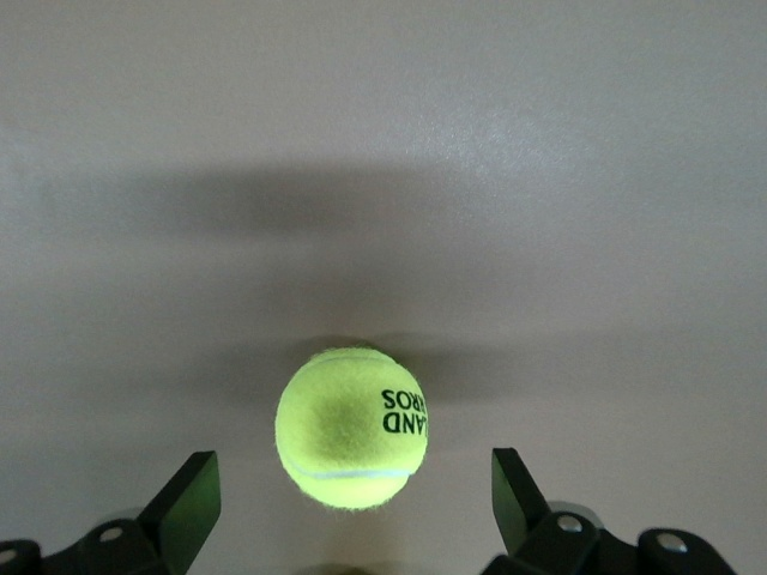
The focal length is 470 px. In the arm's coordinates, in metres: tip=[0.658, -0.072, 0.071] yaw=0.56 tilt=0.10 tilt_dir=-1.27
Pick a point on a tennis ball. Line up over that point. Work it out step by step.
Tennis ball: pixel (352, 428)
Where the gripper would land: (360, 426)
Error right in the picture ≈ -0.003 m
Error up in the picture ≈ -0.001 m
Picture right, in the arm's axes = (cos(yaw), sin(yaw)) = (cos(0.56), sin(0.56)) = (0.847, 0.531)
Picture up, in the arm's axes = (-sin(yaw), cos(yaw)) = (-0.531, 0.847)
Move = error right × picture right + error up × picture up = -0.003 × (0.847, 0.531) + (-0.001) × (-0.531, 0.847) = (-0.002, -0.002) m
Target = tip + move = (0.658, -0.072) + (-0.002, -0.002) = (0.656, -0.074) m
Length of the move = √((-0.002)² + (-0.002)²) = 0.003 m
Already lined up (within 0.02 m)? 0.003 < 0.02, so yes
